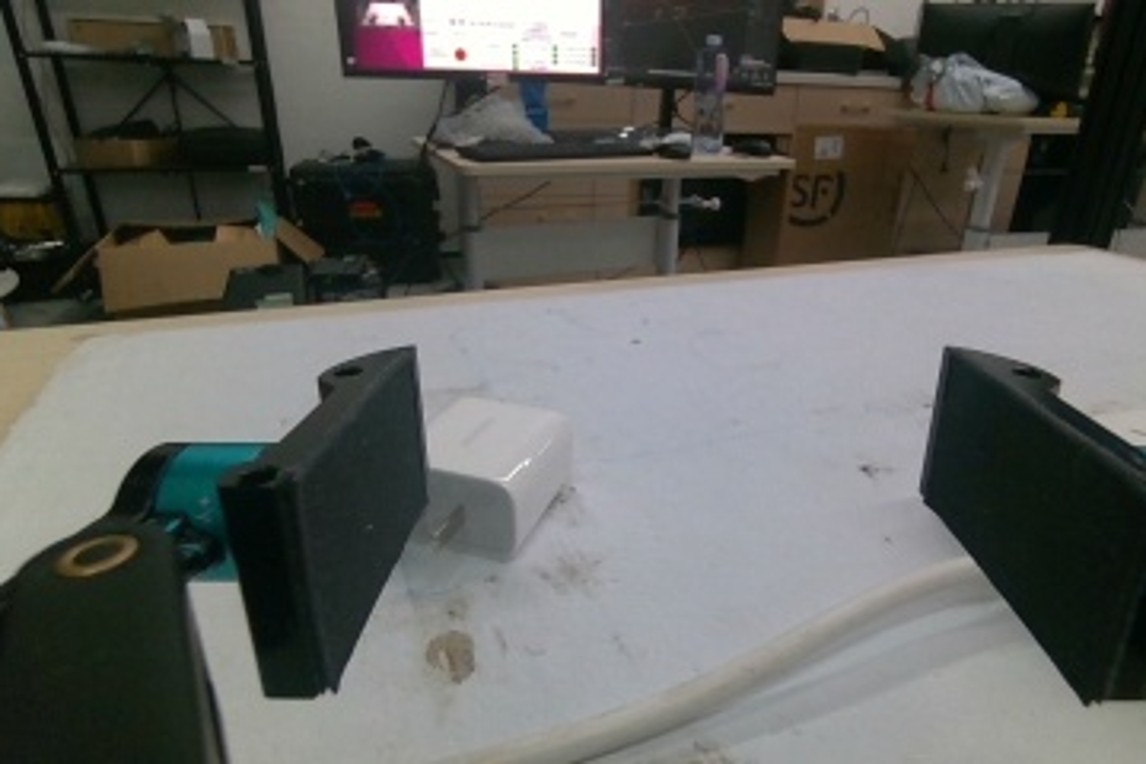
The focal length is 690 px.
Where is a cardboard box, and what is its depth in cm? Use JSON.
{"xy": [822, 211], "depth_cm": 261.0}
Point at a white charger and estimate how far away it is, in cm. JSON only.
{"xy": [498, 444], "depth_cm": 21.4}
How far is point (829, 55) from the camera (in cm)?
271.5
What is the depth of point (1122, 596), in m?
0.068
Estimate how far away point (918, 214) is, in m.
2.737
